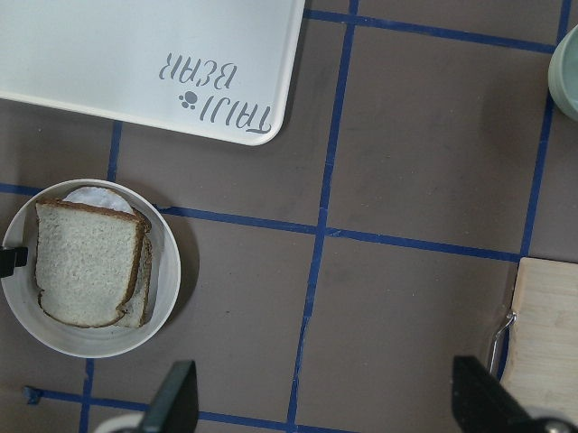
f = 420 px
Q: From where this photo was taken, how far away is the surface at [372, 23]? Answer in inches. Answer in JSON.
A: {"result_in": 18.3}
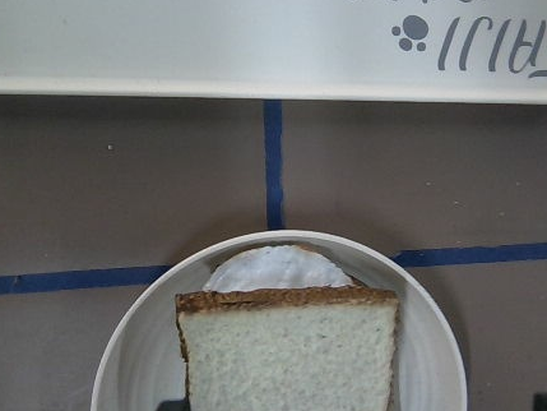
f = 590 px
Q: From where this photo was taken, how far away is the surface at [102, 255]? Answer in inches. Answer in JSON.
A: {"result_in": 13.0}
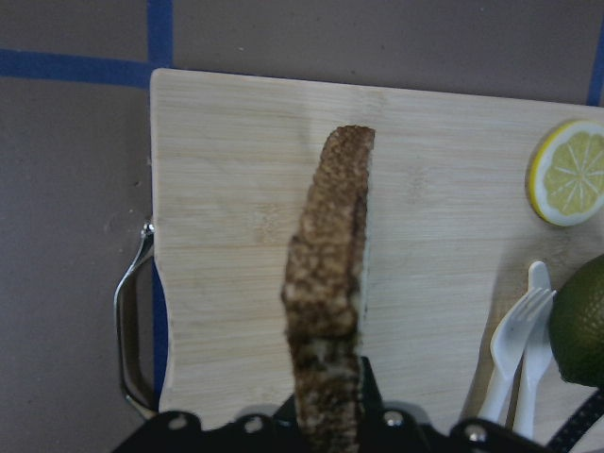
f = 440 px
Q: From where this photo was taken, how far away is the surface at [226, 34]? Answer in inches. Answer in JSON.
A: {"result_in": 7.3}
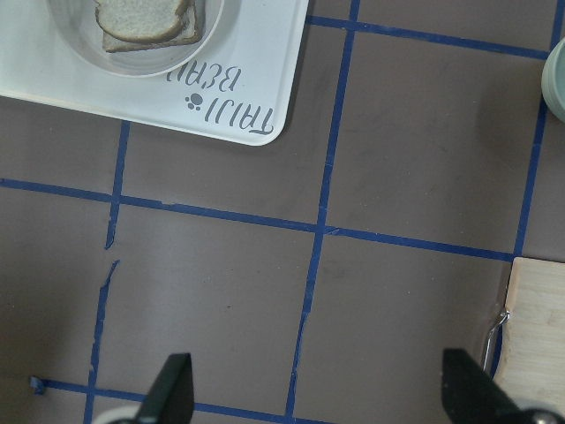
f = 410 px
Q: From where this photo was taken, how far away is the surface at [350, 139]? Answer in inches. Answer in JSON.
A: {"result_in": 18.9}
